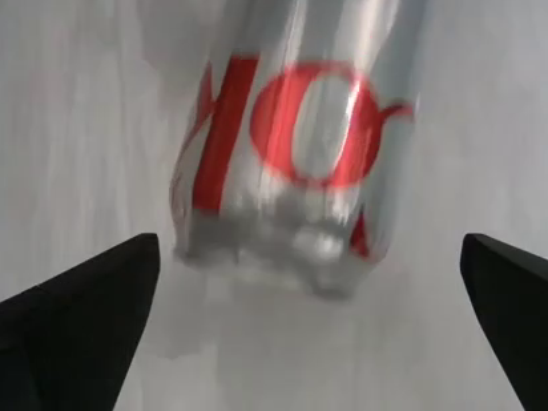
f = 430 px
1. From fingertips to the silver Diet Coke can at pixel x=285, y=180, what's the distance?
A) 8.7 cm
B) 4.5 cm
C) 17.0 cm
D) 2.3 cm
D
